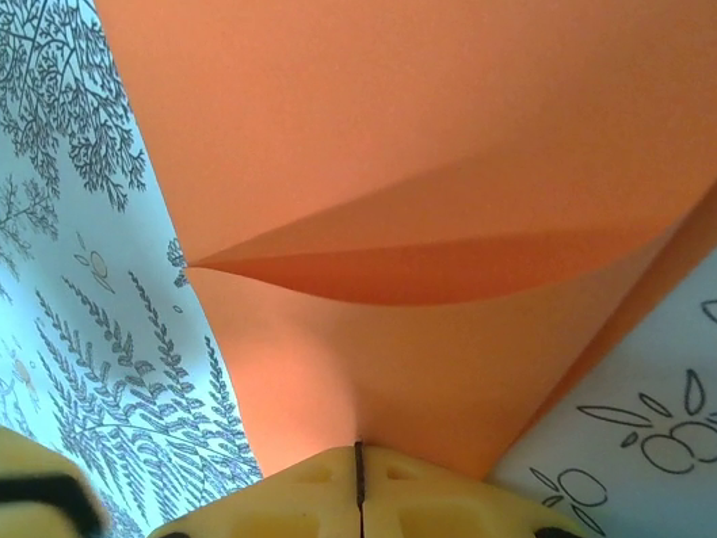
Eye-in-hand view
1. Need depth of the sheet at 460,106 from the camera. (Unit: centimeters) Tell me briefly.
Depth: 6.0cm.
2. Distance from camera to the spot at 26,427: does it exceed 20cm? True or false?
True.
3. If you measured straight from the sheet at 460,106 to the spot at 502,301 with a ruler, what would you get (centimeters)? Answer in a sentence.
The distance is about 2.4cm.
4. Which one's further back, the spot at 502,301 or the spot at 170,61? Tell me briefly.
The spot at 170,61.
